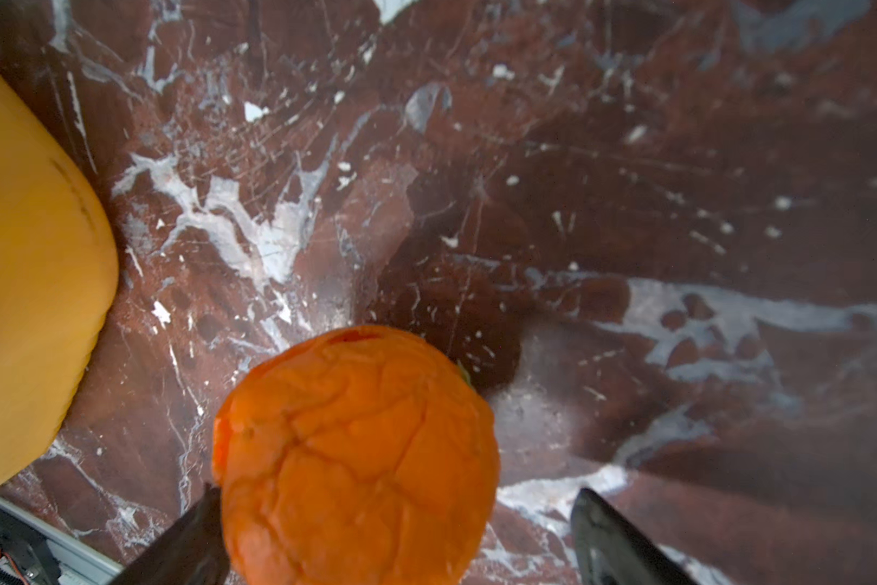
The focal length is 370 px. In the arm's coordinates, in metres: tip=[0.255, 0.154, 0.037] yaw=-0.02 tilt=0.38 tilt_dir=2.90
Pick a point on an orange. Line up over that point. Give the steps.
Orange: at (358, 460)
Spot straight below the gripper: (435, 422)
Offset right in the picture ≈ -0.004 m
Offset up in the picture ≈ 0.026 m, ignoring height (the point only appears below the landing spot because of the viewpoint)
Picture right, in the arm's axes = (cos(yaw), sin(yaw)) = (cos(-0.02), sin(-0.02)) = (1.000, -0.020)
Picture up, in the arm's axes = (-sin(yaw), cos(yaw)) = (0.020, 1.000)
Move = offset right · picture right + offset up · picture up = -0.004 · (1.000, -0.020) + 0.026 · (0.020, 1.000) = (-0.003, 0.026) m
New position = tip + move = (0.255, 0.154) + (-0.003, 0.026) = (0.252, 0.180) m
Distance to move = √((-0.003)² + 0.026²) = 0.026 m
Lined up to begin with (within 0.02 m)? 0.026 ≥ 0.02, so no
